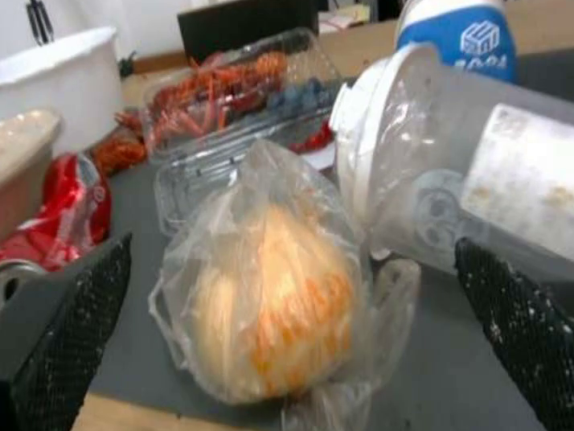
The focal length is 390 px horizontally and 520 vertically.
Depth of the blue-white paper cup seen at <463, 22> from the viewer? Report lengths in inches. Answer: 13.2 in
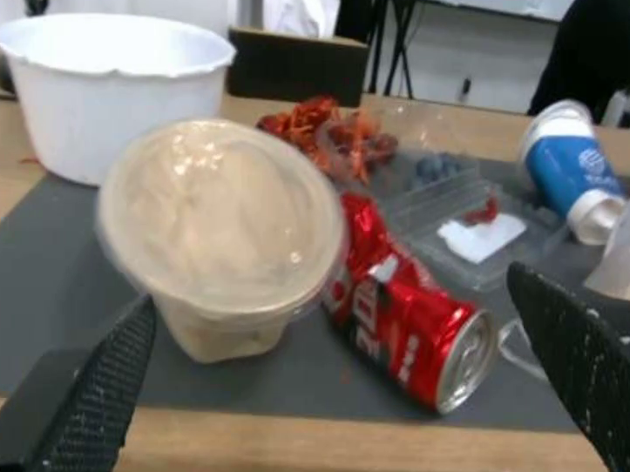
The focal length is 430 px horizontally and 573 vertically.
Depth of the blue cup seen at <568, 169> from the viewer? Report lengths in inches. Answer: 18.6 in
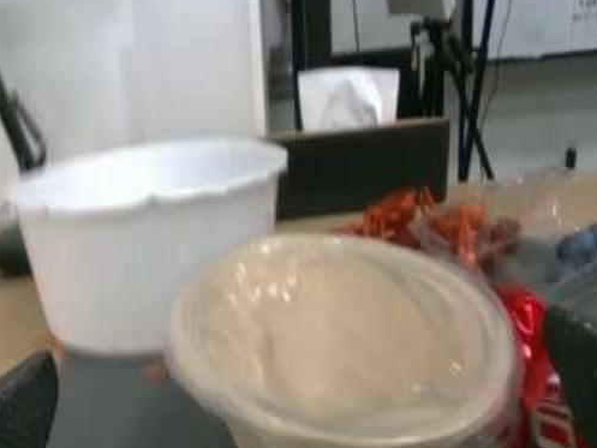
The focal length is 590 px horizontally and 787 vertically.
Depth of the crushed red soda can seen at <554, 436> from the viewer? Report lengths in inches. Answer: 9.7 in
